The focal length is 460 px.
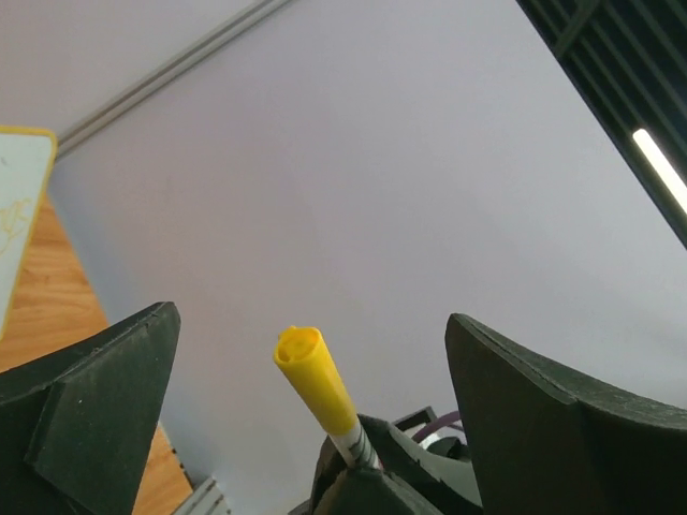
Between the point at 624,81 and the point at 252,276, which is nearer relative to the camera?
the point at 252,276

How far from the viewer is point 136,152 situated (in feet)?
2.98

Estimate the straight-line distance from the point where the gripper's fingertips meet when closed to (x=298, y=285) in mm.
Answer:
708

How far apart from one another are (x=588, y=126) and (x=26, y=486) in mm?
882

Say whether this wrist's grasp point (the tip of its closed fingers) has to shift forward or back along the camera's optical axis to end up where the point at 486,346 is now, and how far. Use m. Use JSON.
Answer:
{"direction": "back", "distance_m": 0.033}

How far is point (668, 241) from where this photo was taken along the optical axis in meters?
0.76

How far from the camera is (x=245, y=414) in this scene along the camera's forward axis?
85.2cm

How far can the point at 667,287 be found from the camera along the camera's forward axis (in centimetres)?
75.8

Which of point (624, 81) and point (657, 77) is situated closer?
point (657, 77)

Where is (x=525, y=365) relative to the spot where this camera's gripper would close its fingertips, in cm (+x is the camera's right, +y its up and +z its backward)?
(4.9, -0.3, 4.9)

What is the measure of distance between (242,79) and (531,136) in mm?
537

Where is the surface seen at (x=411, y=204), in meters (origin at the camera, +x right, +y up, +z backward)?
(0.118, 0.093, -0.827)

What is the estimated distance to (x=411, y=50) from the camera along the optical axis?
2.737 ft

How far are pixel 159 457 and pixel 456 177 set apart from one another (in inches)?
27.32

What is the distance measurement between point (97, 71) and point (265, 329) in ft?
1.85

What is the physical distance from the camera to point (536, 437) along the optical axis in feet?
0.29

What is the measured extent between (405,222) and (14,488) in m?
0.78

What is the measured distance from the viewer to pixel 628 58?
2192 mm

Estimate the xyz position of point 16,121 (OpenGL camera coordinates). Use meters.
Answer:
(-0.603, 0.251, -0.808)

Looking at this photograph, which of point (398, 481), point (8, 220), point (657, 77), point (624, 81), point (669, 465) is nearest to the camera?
point (669, 465)

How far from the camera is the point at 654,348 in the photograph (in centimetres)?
75.9

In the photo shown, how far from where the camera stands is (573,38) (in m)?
2.43

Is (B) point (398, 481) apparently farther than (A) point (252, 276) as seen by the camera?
No

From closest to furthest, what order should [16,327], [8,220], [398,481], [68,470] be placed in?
1. [68,470]
2. [398,481]
3. [8,220]
4. [16,327]

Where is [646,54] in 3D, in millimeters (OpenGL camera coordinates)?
(1312, 883, -2094)

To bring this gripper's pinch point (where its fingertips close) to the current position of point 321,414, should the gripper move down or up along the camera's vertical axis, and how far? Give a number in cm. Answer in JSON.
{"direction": "down", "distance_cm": 2.3}

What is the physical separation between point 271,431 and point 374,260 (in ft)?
1.21
